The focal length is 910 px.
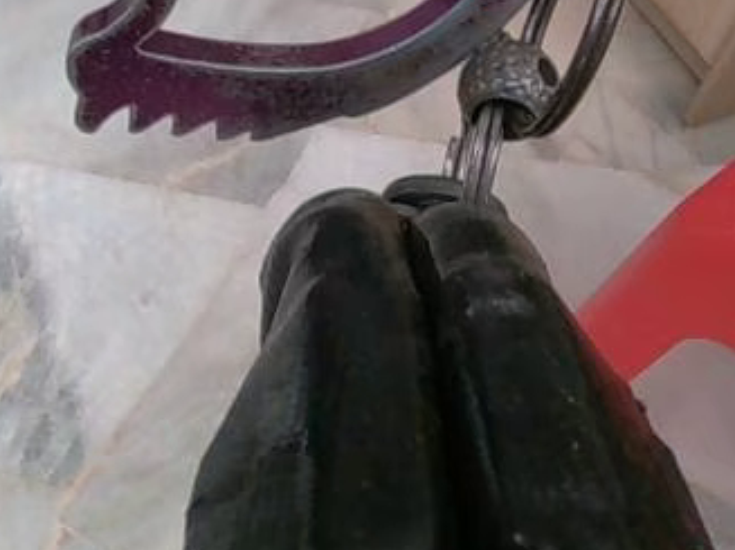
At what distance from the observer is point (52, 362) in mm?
853

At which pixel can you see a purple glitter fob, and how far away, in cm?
(336, 68), 11.1 cm

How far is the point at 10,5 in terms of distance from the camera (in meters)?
1.085

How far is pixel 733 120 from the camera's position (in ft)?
3.534

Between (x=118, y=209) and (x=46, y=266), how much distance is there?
0.092 m

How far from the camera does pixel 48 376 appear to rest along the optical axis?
33.26 inches

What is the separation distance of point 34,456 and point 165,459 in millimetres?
112

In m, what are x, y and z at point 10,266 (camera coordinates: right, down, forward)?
(-0.355, -0.011, 0.902)

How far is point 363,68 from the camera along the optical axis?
112 mm

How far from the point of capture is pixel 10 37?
3.469 feet

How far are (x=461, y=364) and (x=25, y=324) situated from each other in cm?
87.3

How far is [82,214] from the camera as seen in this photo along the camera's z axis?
937 mm

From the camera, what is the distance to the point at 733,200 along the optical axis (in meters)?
0.472

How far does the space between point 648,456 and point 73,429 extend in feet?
2.678

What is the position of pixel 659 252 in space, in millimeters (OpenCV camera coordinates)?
(170, -14, 524)
